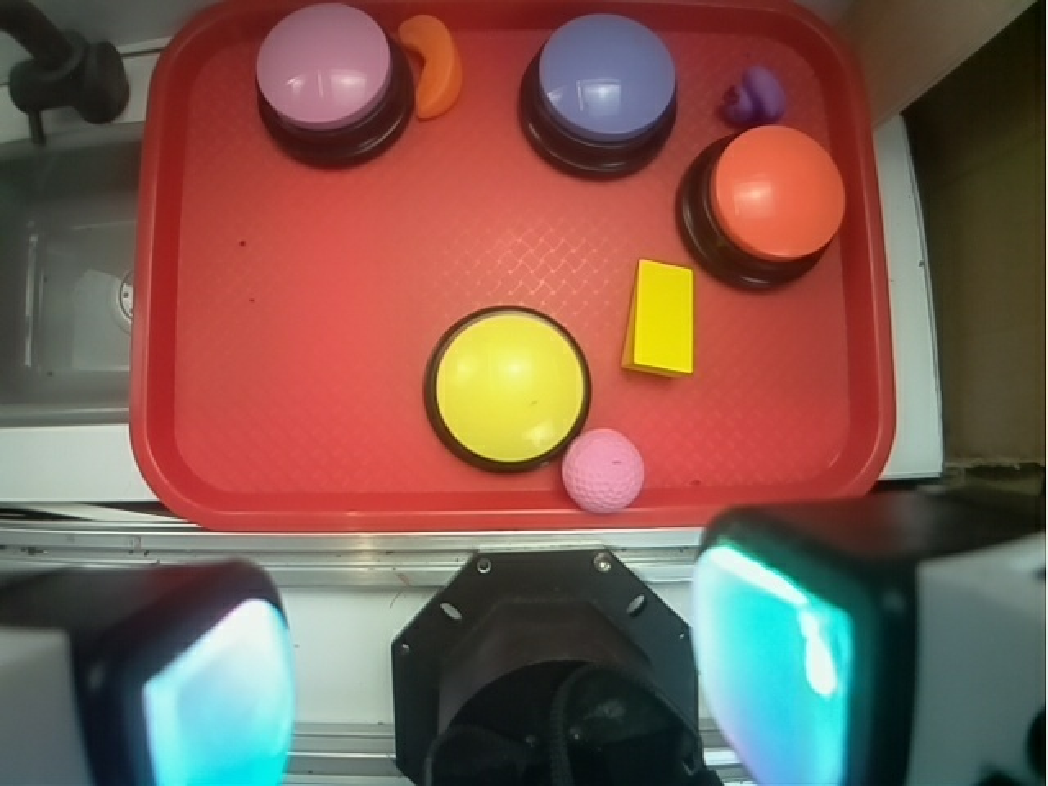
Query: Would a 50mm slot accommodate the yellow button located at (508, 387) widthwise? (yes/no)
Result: No
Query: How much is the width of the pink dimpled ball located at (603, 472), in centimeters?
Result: About 4.0cm
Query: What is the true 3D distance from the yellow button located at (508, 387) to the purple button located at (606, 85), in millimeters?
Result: About 158mm
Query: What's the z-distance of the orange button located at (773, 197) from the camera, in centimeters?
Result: About 25.9cm
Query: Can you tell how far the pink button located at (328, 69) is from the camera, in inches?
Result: About 10.4in
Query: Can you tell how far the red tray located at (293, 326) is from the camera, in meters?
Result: About 0.289m
